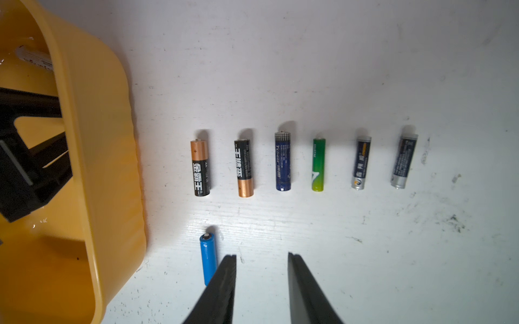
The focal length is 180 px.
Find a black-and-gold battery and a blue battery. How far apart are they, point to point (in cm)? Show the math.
Black-and-gold battery: pixel (242, 144), depth ≈ 15.3 cm
Blue battery: pixel (282, 136), depth ≈ 14.8 cm
Difference across the image ≈ 3.3 cm
Depth difference = 15.3 - 14.8 = 0.5 cm
Total distance = √(difference across the image² + depth difference²) = √(3.3² + 0.5²) = 3.3 cm
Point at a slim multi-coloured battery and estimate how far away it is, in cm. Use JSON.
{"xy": [408, 138], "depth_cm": 14.3}
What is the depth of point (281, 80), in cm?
15.2
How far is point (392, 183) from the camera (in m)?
0.153
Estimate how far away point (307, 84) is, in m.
0.150
